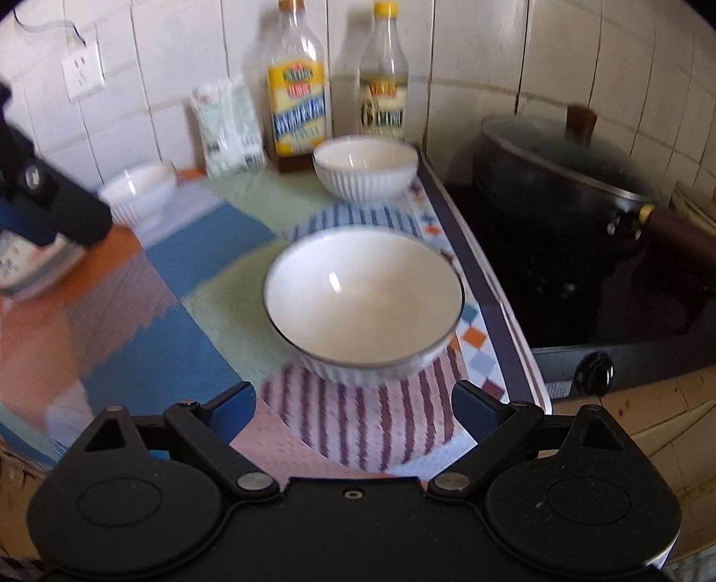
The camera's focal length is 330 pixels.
The distance of the surface at (629, 297) from the surface at (282, 53) is about 0.57 metres.
The estimated distance from the surface at (281, 286) to the surface at (554, 498) is 0.19 metres.
The surface at (156, 90) and the surface at (402, 33) are 0.39 metres apart.
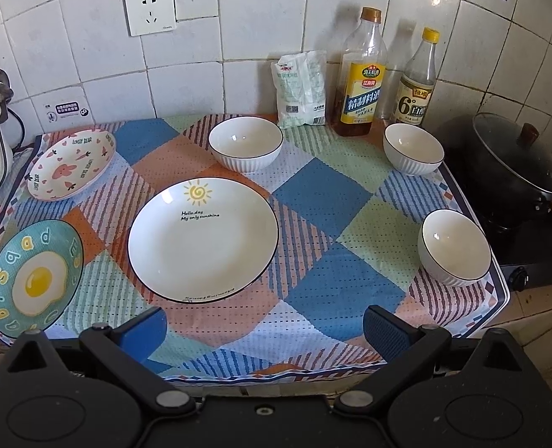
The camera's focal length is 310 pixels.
The distance of the surface at (31, 214) from the surface at (259, 185) is about 0.43 metres.
The estimated distance from the surface at (227, 288) to the surface at (482, 49) is 0.70 metres.
The surface at (158, 411) and the surface at (475, 13) are 0.74 metres apart.
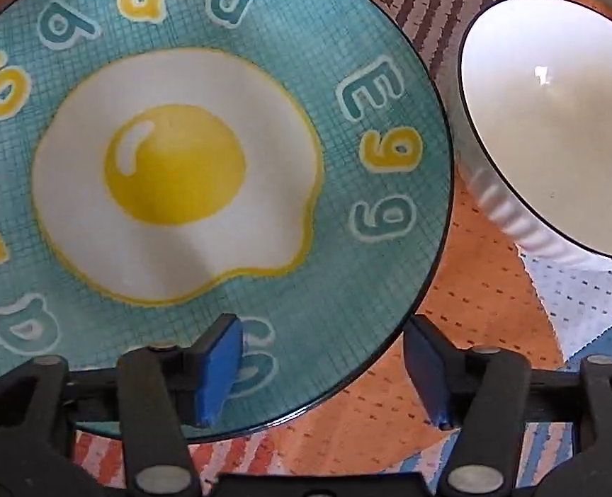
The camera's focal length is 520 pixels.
The distance of the surface at (39, 128) from the surface at (501, 374) is about 0.19 metres.
The estimated distance from the surface at (60, 169) to the surface at (124, 146) is 0.03 metres.
The surface at (487, 109) and the surface at (236, 263) are 0.12 metres apart.
